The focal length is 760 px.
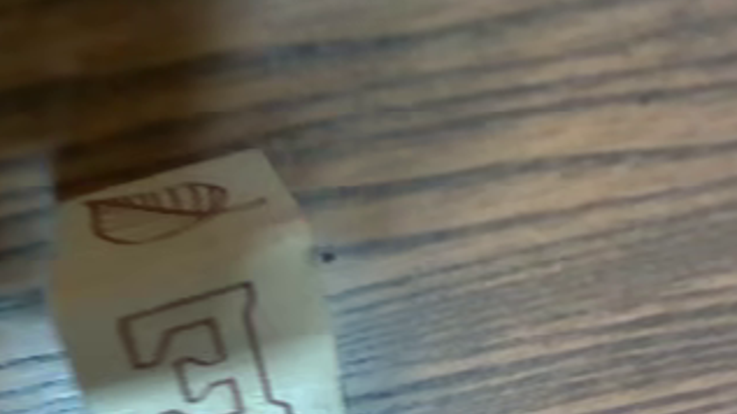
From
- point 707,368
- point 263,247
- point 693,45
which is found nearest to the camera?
point 263,247

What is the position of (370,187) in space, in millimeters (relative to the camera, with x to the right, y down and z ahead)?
(0, -3, 118)

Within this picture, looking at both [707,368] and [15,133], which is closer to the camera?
[15,133]

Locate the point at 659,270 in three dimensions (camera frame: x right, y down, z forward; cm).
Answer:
(5.1, 1.2, 14.3)

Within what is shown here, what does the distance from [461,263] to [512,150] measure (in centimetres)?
2.0

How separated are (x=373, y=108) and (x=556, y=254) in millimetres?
44

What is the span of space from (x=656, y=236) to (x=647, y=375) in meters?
0.03

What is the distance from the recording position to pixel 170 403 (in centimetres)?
8.5

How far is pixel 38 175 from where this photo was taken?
0.328 feet

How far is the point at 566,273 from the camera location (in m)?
0.14

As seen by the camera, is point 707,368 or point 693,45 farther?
point 707,368

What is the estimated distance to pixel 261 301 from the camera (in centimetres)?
8.4

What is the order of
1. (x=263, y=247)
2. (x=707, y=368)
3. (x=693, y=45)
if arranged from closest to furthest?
(x=263, y=247)
(x=693, y=45)
(x=707, y=368)

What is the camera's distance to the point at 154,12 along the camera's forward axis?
0.10 meters

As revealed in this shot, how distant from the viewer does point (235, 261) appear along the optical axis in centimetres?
8.2

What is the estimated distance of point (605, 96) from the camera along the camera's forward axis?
0.12 metres

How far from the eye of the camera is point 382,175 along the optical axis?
0.12 m

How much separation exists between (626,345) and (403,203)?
0.185 ft

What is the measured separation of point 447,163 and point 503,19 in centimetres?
2.3

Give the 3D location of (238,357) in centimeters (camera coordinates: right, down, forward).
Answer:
(-1.5, 1.7, 8.5)

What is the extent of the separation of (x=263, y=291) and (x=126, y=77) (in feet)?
0.12

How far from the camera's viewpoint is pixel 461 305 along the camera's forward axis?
131mm
